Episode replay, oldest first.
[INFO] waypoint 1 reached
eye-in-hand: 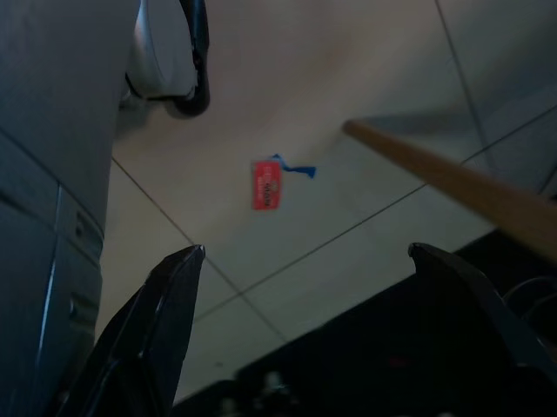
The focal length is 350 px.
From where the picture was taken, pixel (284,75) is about 22.2 inches away.
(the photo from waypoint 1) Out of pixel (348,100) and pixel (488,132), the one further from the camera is pixel (488,132).
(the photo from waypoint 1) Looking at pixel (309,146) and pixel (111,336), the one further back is pixel (309,146).
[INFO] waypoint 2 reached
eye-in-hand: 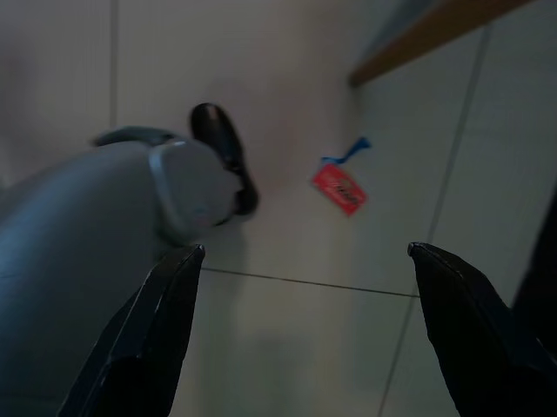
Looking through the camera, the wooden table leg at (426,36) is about 12.8 inches away.
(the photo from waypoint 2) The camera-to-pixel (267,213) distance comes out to 24.6 inches.
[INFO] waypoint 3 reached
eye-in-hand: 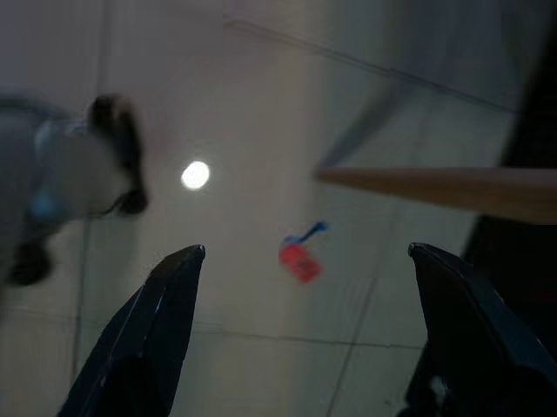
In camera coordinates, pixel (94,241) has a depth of 23.7 inches.
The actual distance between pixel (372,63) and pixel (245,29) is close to 9.0 inches.
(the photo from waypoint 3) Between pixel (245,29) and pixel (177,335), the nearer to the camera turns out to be pixel (177,335).
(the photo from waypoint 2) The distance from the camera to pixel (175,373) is 3.4 inches.
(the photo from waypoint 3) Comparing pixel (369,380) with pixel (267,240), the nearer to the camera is pixel (267,240).
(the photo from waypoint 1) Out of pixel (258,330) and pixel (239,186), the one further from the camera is pixel (258,330).
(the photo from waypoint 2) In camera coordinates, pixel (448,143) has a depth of 24.1 inches.
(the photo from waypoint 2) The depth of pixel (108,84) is 21.9 inches.
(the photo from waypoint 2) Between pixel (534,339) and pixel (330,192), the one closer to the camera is pixel (534,339).
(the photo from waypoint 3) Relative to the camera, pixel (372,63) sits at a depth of 24.6 inches.
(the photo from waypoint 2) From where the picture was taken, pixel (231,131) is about 22.8 inches away.
